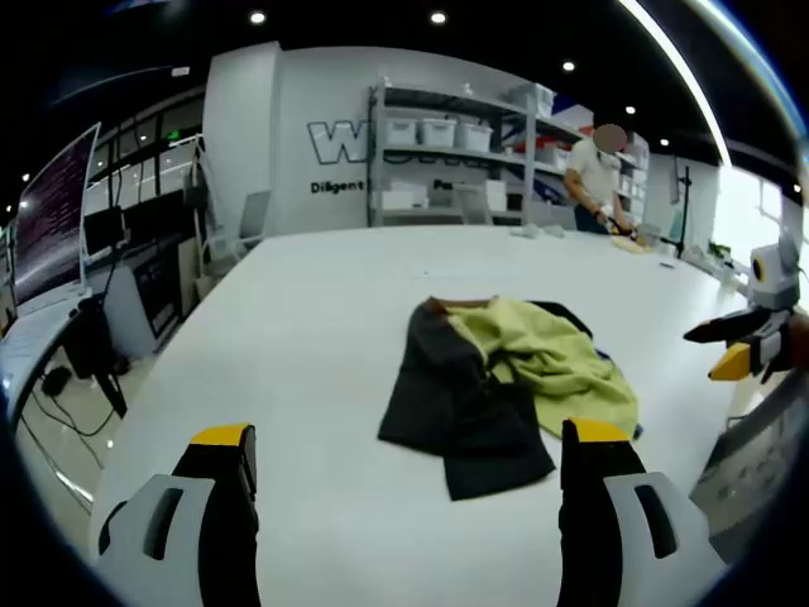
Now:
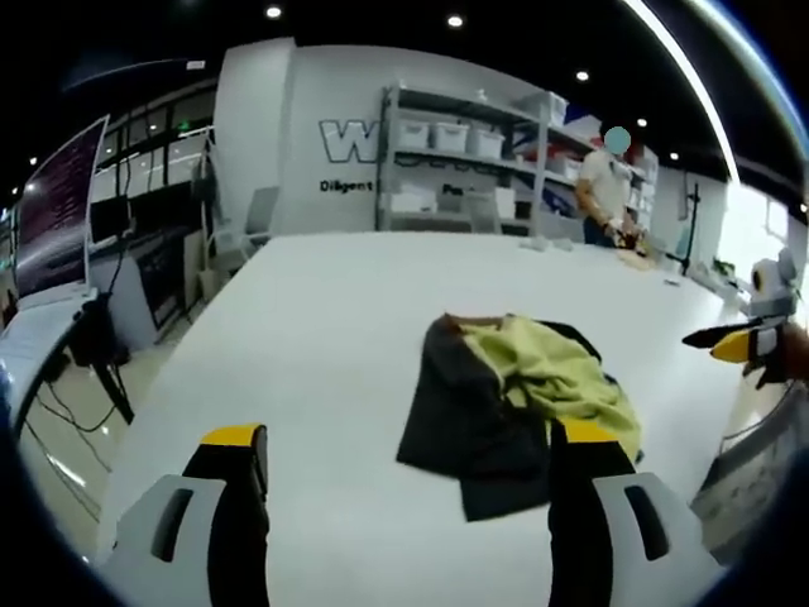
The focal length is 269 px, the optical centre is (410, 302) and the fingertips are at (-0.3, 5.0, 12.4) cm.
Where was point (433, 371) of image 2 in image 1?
[418, 353]
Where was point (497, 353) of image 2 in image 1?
[481, 330]
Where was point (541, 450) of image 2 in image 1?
[530, 427]
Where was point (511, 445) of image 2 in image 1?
[497, 422]
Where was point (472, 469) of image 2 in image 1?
[456, 446]
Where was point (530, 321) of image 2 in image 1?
[517, 301]
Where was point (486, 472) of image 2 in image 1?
[470, 448]
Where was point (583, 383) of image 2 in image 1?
[573, 358]
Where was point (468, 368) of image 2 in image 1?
[453, 348]
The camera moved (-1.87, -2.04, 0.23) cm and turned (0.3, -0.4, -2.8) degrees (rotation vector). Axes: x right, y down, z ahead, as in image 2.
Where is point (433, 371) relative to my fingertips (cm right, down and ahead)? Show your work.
Same point in image 1: (418, 353)
Lens distortion: small
With the camera's turn undone = (418, 353) rotated by (-0.3, 0.4, 2.8) degrees = (417, 355)
Parallax in x = 417 - 433 = -16 px
Pixels from centre = 417 - 410 = 7 px
Depth = (focal length * move right - pixels from centre * move ahead) / parallax = (269 * (-1.87) - 7 * 0.23) / (-16) = (-503.03 - 1.61) / (-16) = -504.64 / (-16) = 31.5 cm
Right of the camera = (x - centre x) * depth / focal length = (433 - 410) * 31.5 / 269 = 2.7 cm
Down from the camera = (y - centre y) * depth / focal length = (371 - 302) * 31.5 / 269 = 8.1 cm
Offset = (right, down, depth) - fingertips = (2.7, 8.1, 31.5) - (-0.3, 5.0, 12.4) = (3.0, 3.1, 19.1) cm
Between the fingers? no
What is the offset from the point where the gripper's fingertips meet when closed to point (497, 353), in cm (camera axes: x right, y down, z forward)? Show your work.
Same point in image 1: (481, 330)
Lens distortion: too large to triangulate
Depth ≈ 29.1 cm
Right of the camera ≈ 9.9 cm
Down from the camera ≈ 5.8 cm
Offset = (right, down, depth) - fingertips = (9.9, 5.8, 29.1) - (-0.3, 5.0, 12.4) = (10.2, 0.8, 16.7) cm
Between the fingers? no
